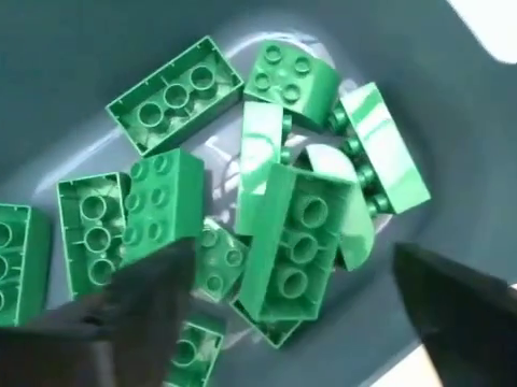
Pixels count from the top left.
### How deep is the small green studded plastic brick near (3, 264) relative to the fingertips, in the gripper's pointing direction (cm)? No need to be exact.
5 centimetres in the pointing direction.

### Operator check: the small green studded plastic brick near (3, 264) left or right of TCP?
The small green studded plastic brick near (3, 264)? left.

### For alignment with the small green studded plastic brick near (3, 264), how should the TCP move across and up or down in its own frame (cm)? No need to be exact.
Go 14 centimetres left and 3 centimetres down.

